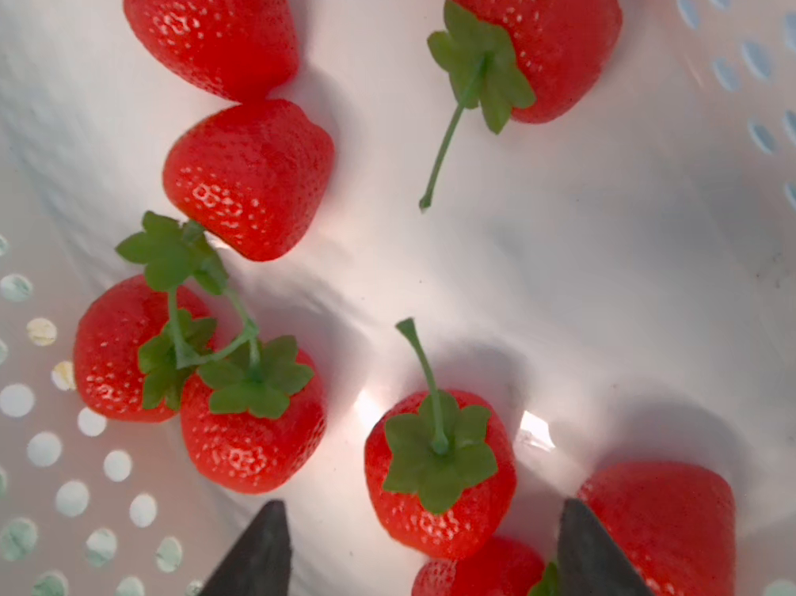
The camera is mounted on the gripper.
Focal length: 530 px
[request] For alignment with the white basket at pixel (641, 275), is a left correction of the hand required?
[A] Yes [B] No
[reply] B
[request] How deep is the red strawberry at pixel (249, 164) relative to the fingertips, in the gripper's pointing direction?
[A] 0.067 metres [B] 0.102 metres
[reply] A
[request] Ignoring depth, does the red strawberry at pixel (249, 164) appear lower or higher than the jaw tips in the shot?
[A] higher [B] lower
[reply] A
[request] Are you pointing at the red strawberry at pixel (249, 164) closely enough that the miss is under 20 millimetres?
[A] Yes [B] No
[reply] B
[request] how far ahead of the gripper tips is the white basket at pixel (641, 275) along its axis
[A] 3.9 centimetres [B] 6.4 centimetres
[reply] B
